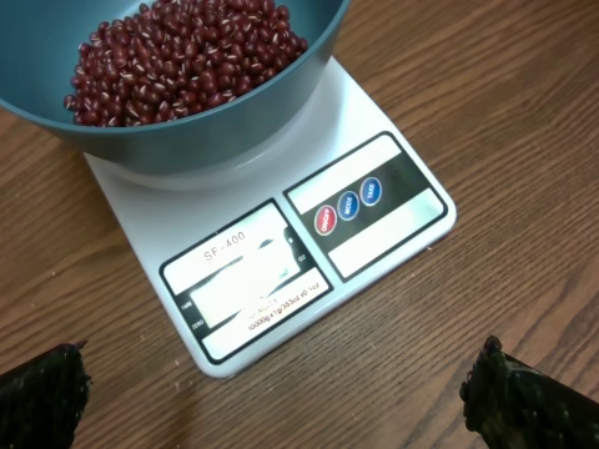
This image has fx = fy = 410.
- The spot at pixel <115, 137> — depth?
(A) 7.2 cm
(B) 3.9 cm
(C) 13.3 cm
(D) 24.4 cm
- C
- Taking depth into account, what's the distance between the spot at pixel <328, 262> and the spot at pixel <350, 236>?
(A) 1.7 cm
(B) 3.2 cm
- A
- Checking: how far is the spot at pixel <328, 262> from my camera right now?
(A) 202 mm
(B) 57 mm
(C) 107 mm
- A
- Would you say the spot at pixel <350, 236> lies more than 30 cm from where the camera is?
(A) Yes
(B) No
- B
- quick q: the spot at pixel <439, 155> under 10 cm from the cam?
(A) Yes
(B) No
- B
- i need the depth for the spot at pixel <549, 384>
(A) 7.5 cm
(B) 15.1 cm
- A
